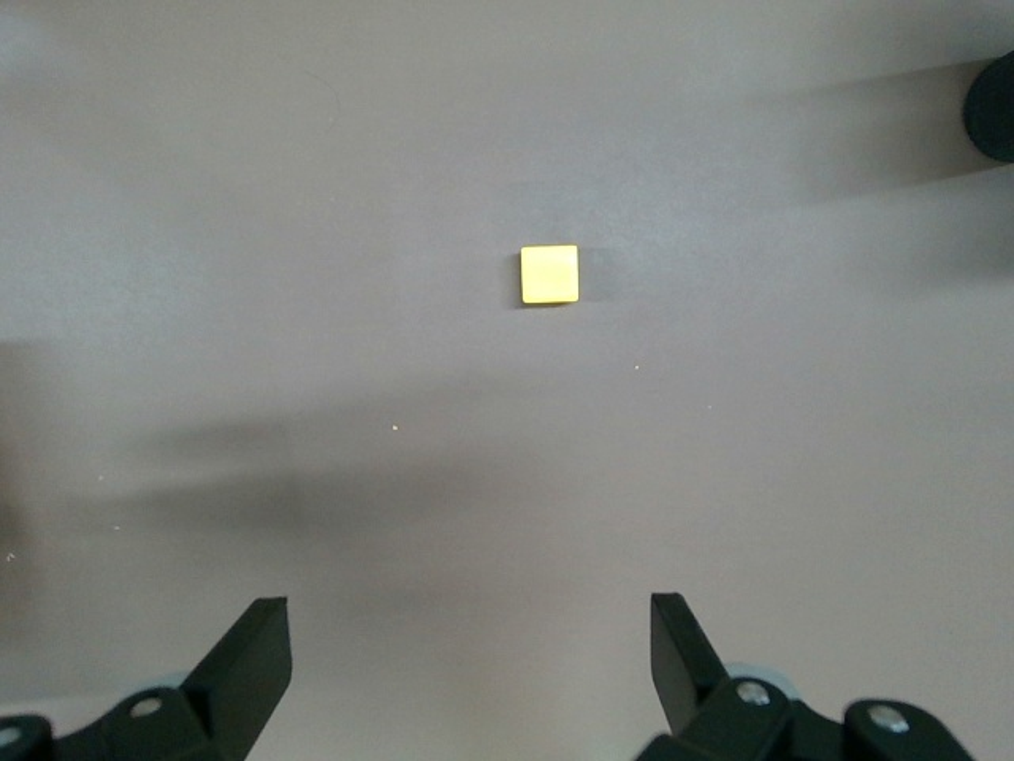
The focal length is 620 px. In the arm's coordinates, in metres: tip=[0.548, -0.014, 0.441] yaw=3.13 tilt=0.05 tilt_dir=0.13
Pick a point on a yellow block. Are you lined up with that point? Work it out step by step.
Yellow block: pixel (547, 265)
Spot straight below the gripper: (518, 388)
Error right in the picture: about 0.029 m
Error up in the picture: about 0.115 m
Picture right, in the arm's axes = (cos(yaw), sin(yaw)) = (cos(3.13), sin(3.13)) = (-1.000, 0.012)
Picture up, in the arm's axes = (-sin(yaw), cos(yaw)) = (-0.012, -1.000)
Move = error right * picture right + error up * picture up = 0.029 * (-1.000, 0.012) + 0.115 * (-0.012, -1.000) = (-0.030, -0.115) m
Target = tip + move = (0.548, -0.014) + (-0.030, -0.115) = (0.518, -0.129) m
Distance to move = sqrt((-0.030)^2 + (-0.115)^2) = 0.119 m
Lined up (within 0.02 m)? 0.119 >= 0.02, so no
